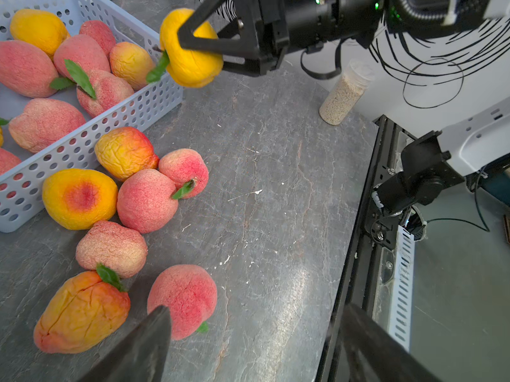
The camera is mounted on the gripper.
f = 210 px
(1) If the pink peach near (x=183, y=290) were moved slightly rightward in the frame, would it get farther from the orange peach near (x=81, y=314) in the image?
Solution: Yes
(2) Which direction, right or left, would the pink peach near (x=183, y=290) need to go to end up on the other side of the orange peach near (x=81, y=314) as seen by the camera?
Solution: Left
